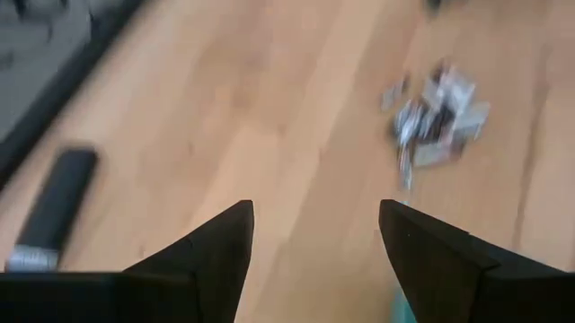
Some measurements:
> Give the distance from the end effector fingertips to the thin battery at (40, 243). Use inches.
Approximately 11.6 inches
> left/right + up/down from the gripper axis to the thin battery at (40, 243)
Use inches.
Left by 9.6 inches / down by 4.2 inches
